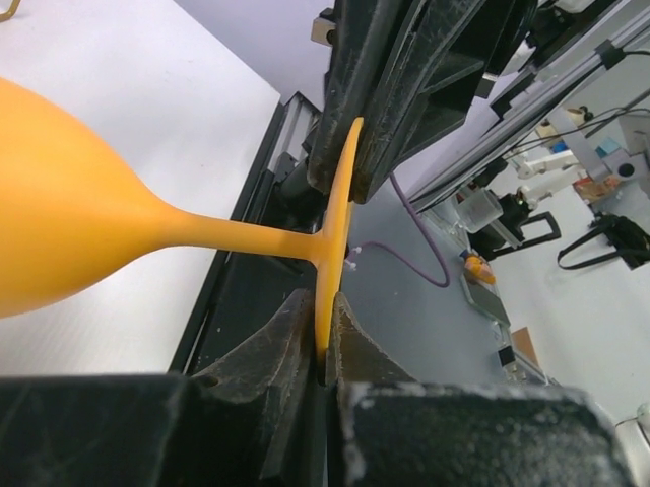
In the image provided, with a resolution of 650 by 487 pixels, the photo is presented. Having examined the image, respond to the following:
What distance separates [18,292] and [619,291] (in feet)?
8.87

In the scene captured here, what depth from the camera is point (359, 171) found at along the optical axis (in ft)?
0.41

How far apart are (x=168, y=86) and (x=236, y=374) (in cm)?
50.8

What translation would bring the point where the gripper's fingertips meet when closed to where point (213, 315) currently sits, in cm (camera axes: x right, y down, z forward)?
(-9.3, 4.2, 22.3)

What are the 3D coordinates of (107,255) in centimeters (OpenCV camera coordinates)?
(-5.8, 0.3, 11.9)

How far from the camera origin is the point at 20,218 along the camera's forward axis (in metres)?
0.10

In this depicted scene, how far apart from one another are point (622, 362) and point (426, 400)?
2538mm

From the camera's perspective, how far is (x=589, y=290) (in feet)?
7.77

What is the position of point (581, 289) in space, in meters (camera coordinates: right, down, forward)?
(1.433, 0.258, 2.403)

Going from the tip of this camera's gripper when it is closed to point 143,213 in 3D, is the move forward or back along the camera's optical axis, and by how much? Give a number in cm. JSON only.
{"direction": "back", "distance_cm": 2.7}

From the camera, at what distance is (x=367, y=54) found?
126 millimetres

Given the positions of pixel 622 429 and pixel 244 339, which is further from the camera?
pixel 622 429

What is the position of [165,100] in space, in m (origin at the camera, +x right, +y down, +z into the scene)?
(-0.177, -0.158, 0.494)

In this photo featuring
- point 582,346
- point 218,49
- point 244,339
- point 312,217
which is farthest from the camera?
point 582,346

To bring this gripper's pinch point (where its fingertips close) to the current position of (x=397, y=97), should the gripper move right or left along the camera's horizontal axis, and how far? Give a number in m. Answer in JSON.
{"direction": "right", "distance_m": 0.022}

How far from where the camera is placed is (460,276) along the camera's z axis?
32.74 inches

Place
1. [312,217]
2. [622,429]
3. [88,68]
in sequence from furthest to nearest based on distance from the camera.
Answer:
[622,429]
[312,217]
[88,68]

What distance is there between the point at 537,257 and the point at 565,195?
49.6cm

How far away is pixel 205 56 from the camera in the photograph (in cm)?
61.8

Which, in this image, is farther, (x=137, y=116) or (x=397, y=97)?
(x=137, y=116)

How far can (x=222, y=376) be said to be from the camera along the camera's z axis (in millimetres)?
77

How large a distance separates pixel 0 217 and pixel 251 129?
512 millimetres

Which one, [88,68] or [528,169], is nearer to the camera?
[88,68]

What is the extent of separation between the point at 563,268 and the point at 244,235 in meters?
2.82

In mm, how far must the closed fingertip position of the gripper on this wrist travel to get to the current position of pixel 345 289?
384

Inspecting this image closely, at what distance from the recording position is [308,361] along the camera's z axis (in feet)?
0.33

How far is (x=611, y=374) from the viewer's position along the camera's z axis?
6.755 ft
